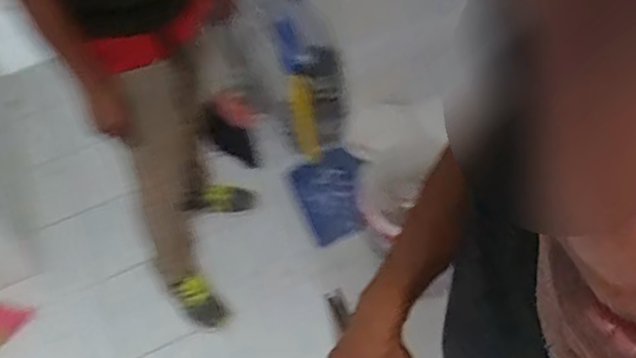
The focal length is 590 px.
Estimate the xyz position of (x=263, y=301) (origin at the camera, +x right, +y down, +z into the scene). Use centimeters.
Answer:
(-15.7, 35.2, 171.1)

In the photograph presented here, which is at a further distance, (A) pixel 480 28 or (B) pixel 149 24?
(A) pixel 480 28

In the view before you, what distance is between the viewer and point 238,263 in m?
1.73

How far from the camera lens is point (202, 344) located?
1630 mm

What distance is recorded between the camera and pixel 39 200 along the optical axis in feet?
5.95

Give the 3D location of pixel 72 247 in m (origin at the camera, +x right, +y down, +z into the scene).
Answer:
(-0.805, 0.226, 1.943)

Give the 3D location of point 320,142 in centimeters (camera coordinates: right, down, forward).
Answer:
(0.7, -12.0, 193.5)

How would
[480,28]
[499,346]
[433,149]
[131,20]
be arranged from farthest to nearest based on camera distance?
[480,28] > [433,149] > [131,20] > [499,346]

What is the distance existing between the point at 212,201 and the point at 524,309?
1524 mm

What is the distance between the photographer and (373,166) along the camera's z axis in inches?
59.33

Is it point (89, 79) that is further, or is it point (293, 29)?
point (293, 29)

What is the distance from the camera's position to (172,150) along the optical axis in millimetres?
1672

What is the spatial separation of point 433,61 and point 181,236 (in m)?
1.03

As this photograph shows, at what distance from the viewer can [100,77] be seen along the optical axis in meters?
1.16

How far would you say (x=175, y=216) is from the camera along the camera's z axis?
1736mm

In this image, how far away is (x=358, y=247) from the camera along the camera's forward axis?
179.0 cm

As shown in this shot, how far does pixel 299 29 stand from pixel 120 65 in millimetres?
613

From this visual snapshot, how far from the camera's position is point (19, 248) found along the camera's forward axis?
180.6cm

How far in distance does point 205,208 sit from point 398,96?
2.504ft

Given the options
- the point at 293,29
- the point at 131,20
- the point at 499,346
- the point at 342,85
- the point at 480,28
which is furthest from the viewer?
the point at 480,28

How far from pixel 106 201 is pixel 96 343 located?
43.9 cm

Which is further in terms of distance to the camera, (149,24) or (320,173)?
(320,173)

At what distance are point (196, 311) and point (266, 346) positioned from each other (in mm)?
221
